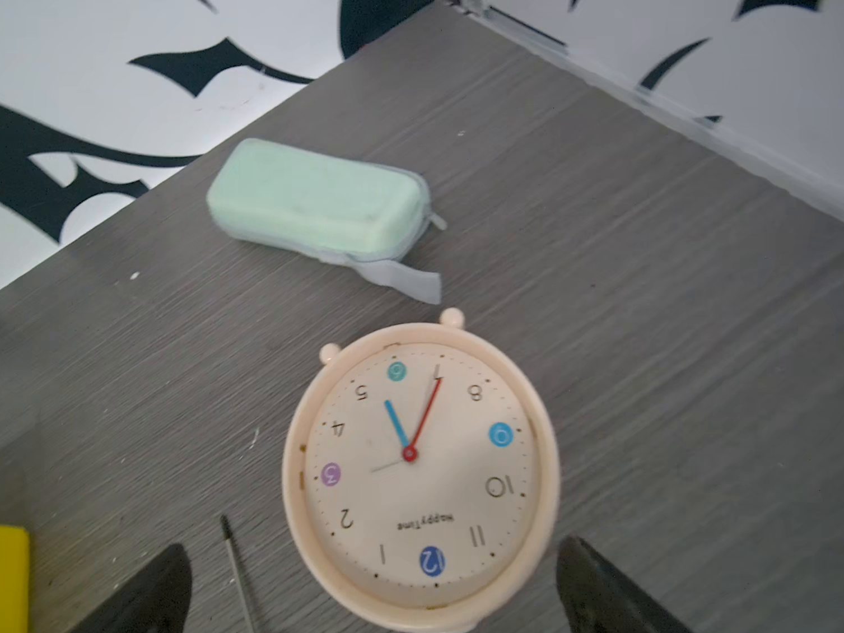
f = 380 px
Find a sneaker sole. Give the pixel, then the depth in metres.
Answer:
I can't tell, because I don't see any sneaker sole.
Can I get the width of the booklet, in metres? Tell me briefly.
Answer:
No booklet in view, so I can't say.
